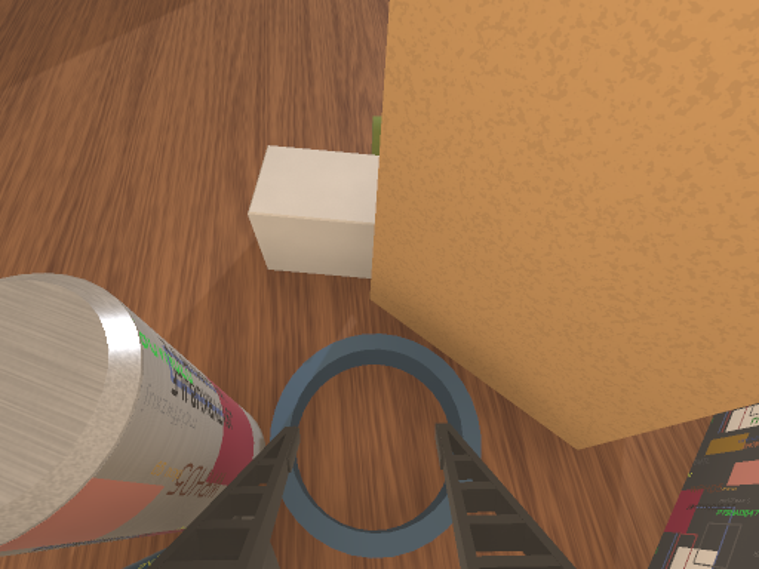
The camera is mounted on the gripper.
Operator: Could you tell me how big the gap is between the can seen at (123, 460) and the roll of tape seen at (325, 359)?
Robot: 0.5cm
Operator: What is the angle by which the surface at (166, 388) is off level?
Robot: 90°
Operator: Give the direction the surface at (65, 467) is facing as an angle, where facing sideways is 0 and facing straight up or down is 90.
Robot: 46°
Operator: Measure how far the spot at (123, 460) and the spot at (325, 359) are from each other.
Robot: 11.7cm
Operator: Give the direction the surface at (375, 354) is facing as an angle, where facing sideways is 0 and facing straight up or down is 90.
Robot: 2°
